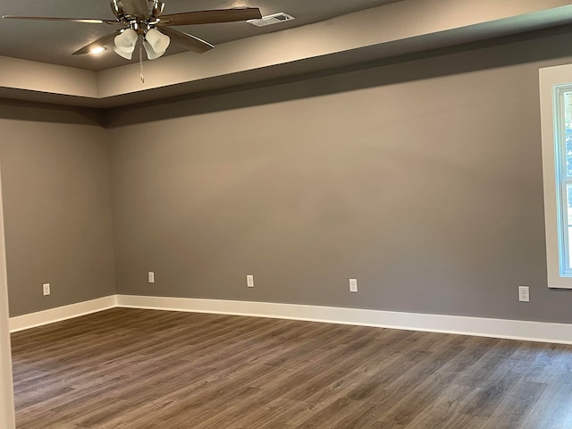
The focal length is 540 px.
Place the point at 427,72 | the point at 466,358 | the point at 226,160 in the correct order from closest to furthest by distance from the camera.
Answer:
the point at 466,358 → the point at 427,72 → the point at 226,160

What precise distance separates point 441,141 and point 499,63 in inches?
29.9

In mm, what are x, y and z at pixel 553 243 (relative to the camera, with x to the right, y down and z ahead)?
(2045, 222, 4164)

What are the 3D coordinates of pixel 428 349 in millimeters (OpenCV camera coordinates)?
(1099, 1044, 4203)

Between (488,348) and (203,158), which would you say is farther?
(203,158)

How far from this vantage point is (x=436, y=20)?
13.3 feet

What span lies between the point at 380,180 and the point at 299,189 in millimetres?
852

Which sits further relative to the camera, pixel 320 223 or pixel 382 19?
pixel 320 223

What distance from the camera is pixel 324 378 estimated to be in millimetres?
3707

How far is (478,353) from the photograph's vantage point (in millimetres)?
4051

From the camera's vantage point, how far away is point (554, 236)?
4.16m

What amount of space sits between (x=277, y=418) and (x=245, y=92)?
3587 millimetres

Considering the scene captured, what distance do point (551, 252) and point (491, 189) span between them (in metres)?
0.67

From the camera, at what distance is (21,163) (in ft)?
19.0

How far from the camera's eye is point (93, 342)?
5.00 m

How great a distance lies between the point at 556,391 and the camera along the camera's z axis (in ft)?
10.7

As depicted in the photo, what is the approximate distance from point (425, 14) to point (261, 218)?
256 cm

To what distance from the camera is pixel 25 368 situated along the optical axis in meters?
4.30

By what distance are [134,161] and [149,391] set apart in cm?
356

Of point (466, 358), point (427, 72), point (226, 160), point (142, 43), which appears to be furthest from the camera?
point (226, 160)

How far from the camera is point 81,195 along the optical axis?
644 centimetres

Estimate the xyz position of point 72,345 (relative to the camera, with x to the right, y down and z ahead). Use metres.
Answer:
(-1.93, 1.19, 4.95)

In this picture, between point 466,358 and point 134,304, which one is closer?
point 466,358
